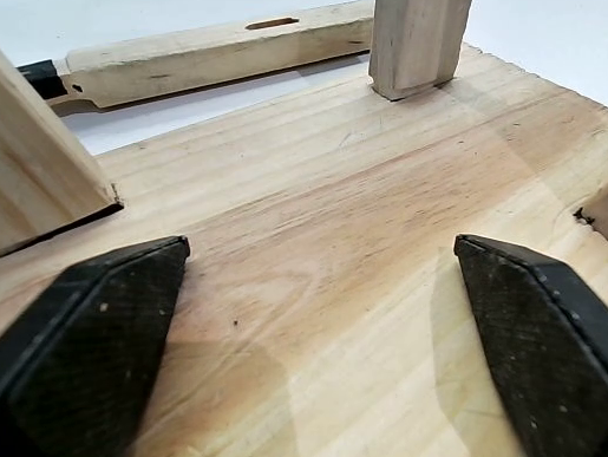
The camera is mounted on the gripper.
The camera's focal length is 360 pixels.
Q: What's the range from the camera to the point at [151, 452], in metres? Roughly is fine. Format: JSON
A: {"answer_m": 0.07}
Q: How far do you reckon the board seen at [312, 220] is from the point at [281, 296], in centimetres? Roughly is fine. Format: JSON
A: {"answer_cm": 3}
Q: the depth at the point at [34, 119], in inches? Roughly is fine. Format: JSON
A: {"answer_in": 4}
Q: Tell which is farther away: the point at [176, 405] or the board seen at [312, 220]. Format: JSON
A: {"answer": "board seen at [312, 220]"}
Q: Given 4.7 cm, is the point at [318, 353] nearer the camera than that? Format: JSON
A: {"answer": false}
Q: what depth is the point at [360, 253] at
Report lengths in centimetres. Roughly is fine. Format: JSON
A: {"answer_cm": 11}
